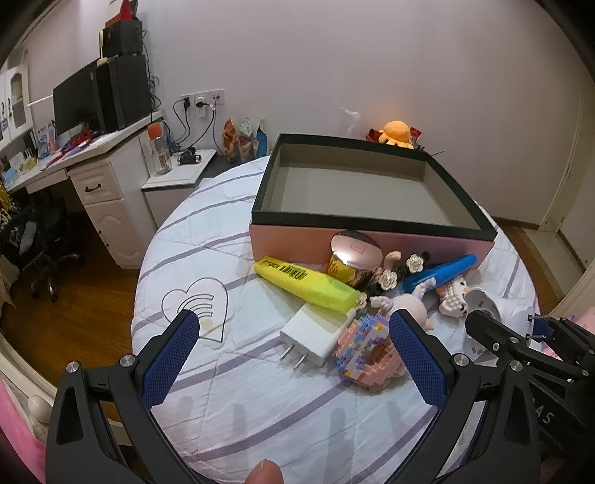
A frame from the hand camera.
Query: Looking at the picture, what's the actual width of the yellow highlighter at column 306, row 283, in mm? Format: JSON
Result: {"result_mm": 25}
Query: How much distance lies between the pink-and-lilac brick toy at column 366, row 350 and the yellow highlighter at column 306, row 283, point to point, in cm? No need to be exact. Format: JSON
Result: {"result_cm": 7}
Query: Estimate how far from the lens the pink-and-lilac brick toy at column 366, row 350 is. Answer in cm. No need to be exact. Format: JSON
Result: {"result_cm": 14}
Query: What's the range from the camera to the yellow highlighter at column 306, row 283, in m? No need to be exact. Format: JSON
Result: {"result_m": 0.18}
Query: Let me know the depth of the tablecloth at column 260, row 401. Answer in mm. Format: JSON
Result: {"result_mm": 134}
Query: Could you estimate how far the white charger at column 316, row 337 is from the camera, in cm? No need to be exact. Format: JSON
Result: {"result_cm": 16}
